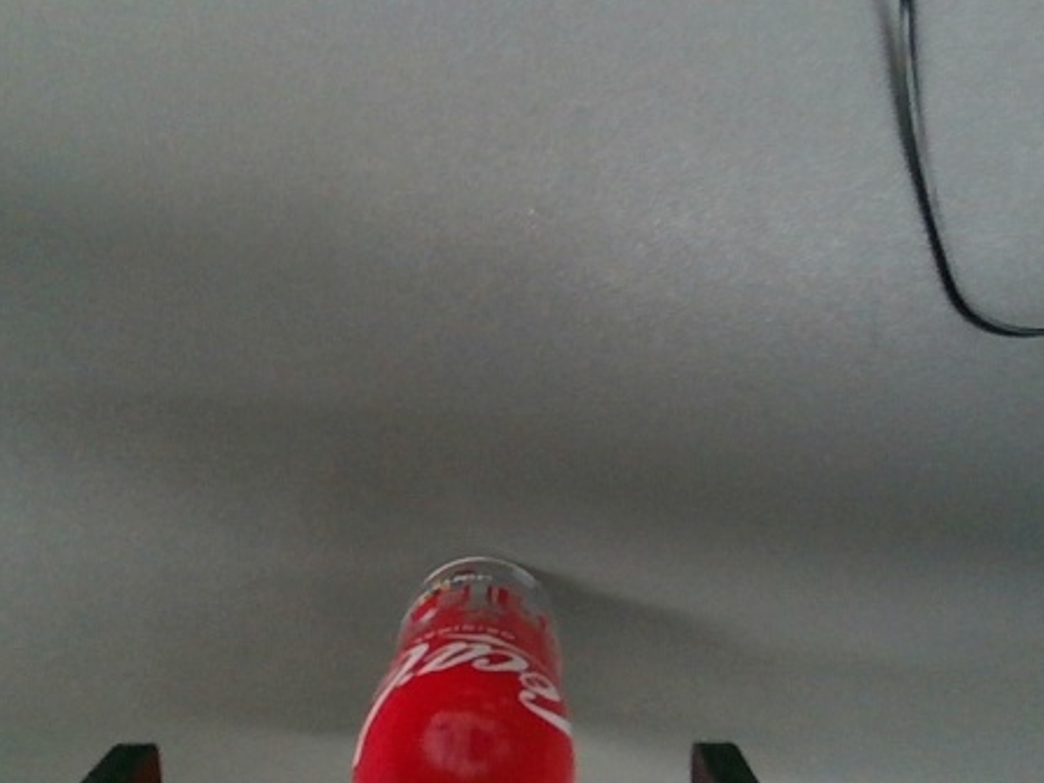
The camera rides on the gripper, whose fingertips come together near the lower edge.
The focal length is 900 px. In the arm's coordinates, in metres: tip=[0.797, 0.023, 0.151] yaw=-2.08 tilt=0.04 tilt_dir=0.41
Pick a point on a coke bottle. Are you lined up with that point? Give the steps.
Coke bottle: pixel (467, 744)
Where the gripper would land: (436, 670)
Offset right in the picture ≈ 0.008 m
Offset up in the picture ≈ -0.008 m
Picture right, in the arm's axes = (cos(yaw), sin(yaw)) = (cos(-2.08), sin(-2.08)) = (-0.487, -0.873)
Picture up, in the arm's axes = (-sin(yaw), cos(yaw)) = (0.873, -0.487)
Move = offset right * picture right + offset up * picture up = 0.008 * (-0.487, -0.873) + (-0.008) * (0.873, -0.487) = (-0.011, -0.003) m
New position = tip + move = (0.797, 0.023) + (-0.011, -0.003) = (0.786, 0.020) m
Length of the move = sqrt((-0.011)^2 + (-0.003)^2) = 0.011 m
Lined up (within 0.02 m)? 0.011 < 0.02, so yes
